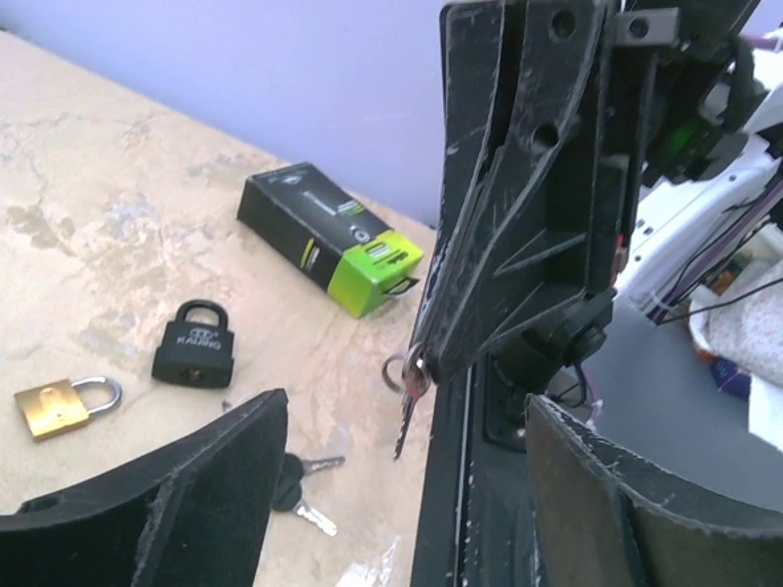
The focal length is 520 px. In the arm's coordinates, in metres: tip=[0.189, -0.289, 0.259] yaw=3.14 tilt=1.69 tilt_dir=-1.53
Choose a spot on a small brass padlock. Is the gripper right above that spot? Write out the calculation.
Small brass padlock: at (60, 408)
Spot straight below the gripper: below the image
Error right in the image: about -0.164 m
Error up in the image: about 0.126 m
Image right, in the arm's axes = (cos(yaw), sin(yaw)) = (cos(3.14), sin(3.14)) = (-1.000, 0.002)
Image up, in the arm's axes = (-sin(yaw), cos(yaw)) = (-0.002, -1.000)
Move = error right * image right + error up * image up = -0.164 * (-1.000, 0.002) + 0.126 * (-0.002, -1.000) = (0.164, -0.126) m
Goal = tip + move = (0.189, -0.289) + (0.164, -0.126) = (0.353, -0.415) m
Distance to move = sqrt(0.164^2 + (-0.126)^2) = 0.207 m
Lined up (within 0.02 m)? 0.207 >= 0.02, so no
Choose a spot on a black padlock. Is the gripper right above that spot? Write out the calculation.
Black padlock: at (197, 345)
Spot straight below the gripper: below the image
Error right in the image: about -0.100 m
Error up in the image: about 0.197 m
Image right, in the arm's axes = (cos(yaw), sin(yaw)) = (cos(3.14), sin(3.14)) = (-1.000, 0.002)
Image up, in the arm's axes = (-sin(yaw), cos(yaw)) = (-0.002, -1.000)
Move = error right * image right + error up * image up = -0.100 * (-1.000, 0.002) + 0.197 * (-0.002, -1.000) = (0.100, -0.197) m
Goal = tip + move = (0.189, -0.289) + (0.100, -0.197) = (0.289, -0.486) m
Distance to move = sqrt(0.100^2 + (-0.197)^2) = 0.221 m
Lined up (within 0.02 m)? 0.221 >= 0.02, so no
